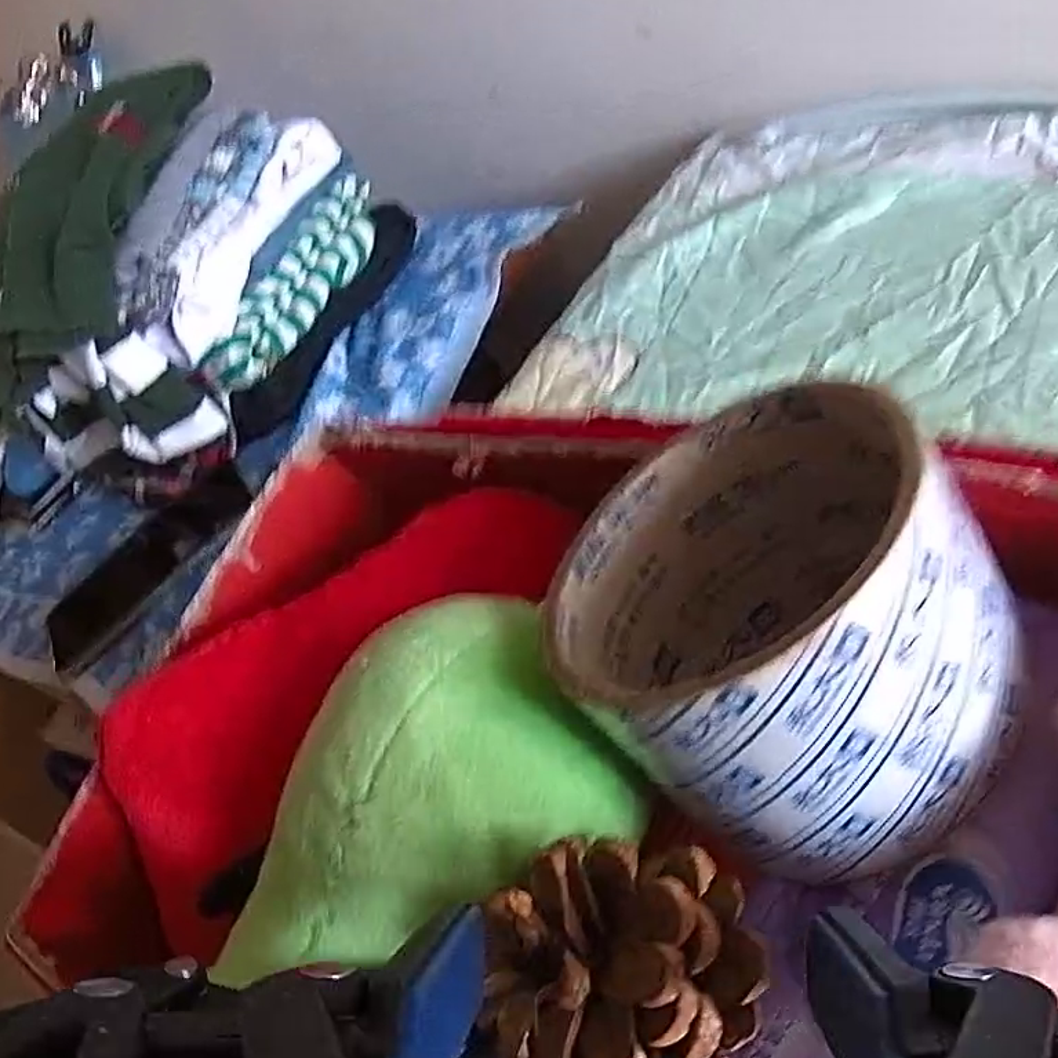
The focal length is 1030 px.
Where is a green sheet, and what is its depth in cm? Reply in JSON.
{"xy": [993, 260], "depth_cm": 42.4}
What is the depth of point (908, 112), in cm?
50.1
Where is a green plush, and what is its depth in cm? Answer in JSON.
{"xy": [429, 796], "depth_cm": 18.7}
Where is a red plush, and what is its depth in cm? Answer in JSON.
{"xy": [233, 712], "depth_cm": 23.7}
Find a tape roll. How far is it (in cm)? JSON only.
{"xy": [784, 660], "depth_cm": 15.3}
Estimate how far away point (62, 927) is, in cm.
24.5
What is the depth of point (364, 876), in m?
0.19
